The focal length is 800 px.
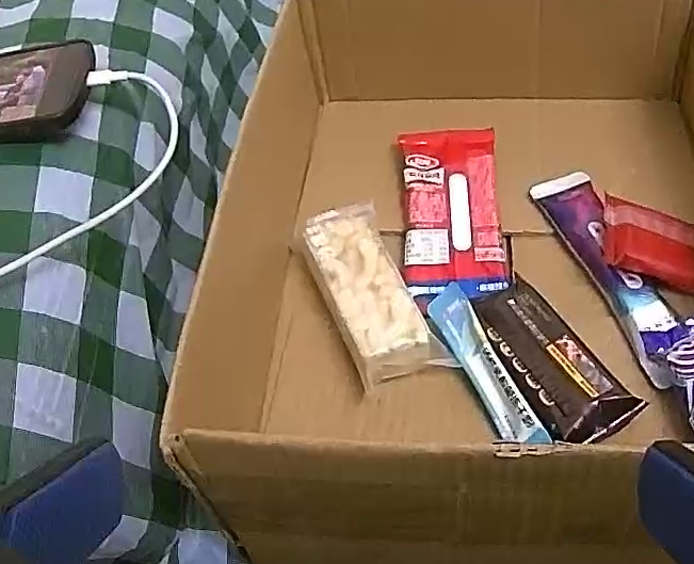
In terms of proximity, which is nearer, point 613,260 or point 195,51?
point 613,260

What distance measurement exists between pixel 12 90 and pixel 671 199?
39.5 cm

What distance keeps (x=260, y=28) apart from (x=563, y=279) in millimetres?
369

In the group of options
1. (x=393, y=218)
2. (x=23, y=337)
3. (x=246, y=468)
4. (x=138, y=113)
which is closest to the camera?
(x=246, y=468)

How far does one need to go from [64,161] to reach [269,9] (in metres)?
0.345

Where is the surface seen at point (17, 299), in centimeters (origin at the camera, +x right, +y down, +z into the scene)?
(-15.1, 0.9, 34.3)

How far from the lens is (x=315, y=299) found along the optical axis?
456mm

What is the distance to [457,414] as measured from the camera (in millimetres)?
395

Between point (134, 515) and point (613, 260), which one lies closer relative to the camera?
point (134, 515)

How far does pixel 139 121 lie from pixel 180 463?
22.4 cm

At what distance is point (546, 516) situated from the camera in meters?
0.306

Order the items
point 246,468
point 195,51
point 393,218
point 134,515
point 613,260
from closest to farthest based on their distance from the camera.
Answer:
1. point 246,468
2. point 134,515
3. point 613,260
4. point 393,218
5. point 195,51

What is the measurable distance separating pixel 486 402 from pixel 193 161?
0.253 m

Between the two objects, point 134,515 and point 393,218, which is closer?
point 134,515

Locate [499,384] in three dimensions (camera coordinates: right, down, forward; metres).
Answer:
(0.075, 0.051, 0.384)

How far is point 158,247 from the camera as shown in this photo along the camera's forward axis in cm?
44.6

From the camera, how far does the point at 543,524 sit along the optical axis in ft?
1.025

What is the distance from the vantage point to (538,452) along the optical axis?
0.270 meters

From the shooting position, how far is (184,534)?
40.2 centimetres

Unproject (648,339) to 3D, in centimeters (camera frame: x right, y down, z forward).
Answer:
(15.4, 3.0, 38.6)

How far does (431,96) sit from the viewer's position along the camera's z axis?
552 millimetres

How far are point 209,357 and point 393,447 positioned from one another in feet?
0.346

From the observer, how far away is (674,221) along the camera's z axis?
433 mm
